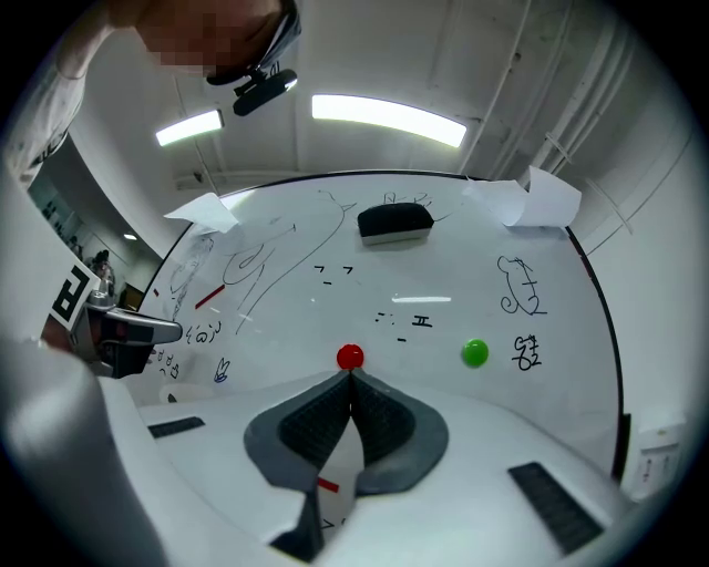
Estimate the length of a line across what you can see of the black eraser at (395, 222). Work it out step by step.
Actual span: about 5.9 cm
Endpoints: (393, 203), (398, 241)
Span in pixels = sqrt((398 - 393)^2 + (241 - 203)^2) = 38 px
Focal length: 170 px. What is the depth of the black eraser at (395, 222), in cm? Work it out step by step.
Depth = focal length * actual span / span in pixels = 170 * 5.9 / 38 = 26.4 cm
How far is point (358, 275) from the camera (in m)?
0.236
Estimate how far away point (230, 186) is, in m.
2.374
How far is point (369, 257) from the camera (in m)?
0.249
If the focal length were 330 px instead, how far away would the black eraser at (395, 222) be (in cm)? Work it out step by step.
Depth = focal length * actual span / span in pixels = 330 * 5.9 / 38 = 51.2 cm
